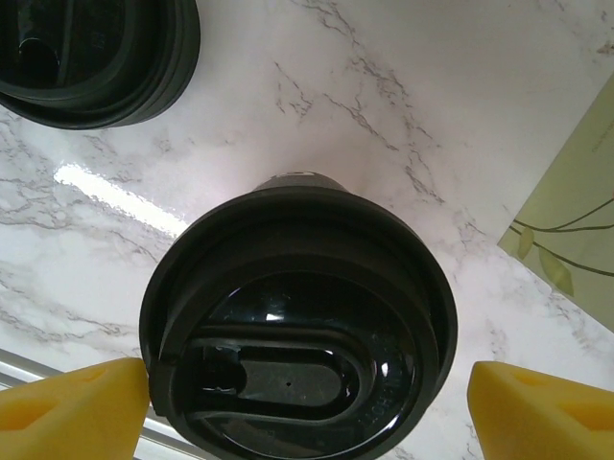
How far apart, point to point, are pixel (24, 373) and pixel (57, 348) in cm? Round it.
3
Please tell me the depth of pixel (402, 329) as seen from the camera. I need it in cm. Round it.
9
Need the closer of pixel (57, 348) and pixel (448, 77) to the camera.
pixel (448, 77)
